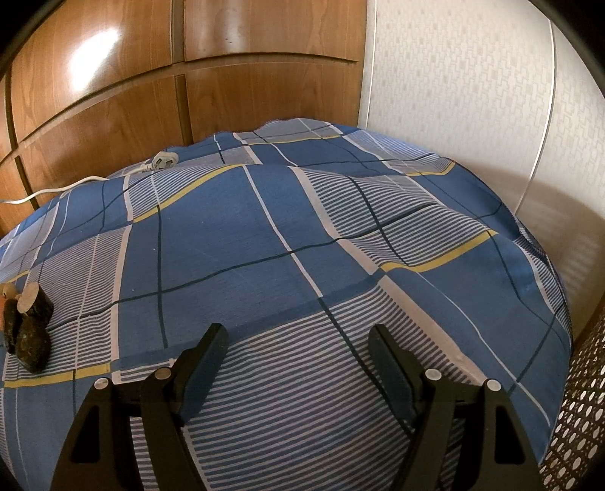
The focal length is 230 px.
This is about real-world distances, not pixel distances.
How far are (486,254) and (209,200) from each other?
24.0cm

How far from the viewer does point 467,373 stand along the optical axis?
69mm

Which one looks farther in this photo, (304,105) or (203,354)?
(304,105)

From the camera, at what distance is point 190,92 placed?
0.29m

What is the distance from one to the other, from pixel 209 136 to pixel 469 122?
1.471 feet

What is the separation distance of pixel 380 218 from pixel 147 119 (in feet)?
1.31

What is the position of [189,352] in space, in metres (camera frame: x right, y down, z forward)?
(-0.044, 0.037, 0.082)

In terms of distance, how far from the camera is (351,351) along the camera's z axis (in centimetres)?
10.9

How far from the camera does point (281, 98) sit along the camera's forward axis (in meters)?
0.37

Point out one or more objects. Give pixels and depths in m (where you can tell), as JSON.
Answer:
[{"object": "cloth", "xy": [264, 235], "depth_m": 0.171}, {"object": "plug", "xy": [161, 162], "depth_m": 0.246}, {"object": "woven basket", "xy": [577, 415]}, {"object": "white wall", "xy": [453, 94], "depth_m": 0.244}]

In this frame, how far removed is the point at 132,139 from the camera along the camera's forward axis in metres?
0.29

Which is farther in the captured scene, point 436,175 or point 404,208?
point 436,175

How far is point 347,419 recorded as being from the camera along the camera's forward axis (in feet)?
0.27

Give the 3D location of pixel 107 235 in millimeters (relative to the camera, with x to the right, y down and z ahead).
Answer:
(-186, -26, 171)

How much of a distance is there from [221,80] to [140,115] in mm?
153

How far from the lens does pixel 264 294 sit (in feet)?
0.44

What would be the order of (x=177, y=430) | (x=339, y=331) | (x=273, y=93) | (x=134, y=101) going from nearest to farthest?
(x=177, y=430), (x=339, y=331), (x=134, y=101), (x=273, y=93)

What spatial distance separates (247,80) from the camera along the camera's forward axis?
31.6 centimetres
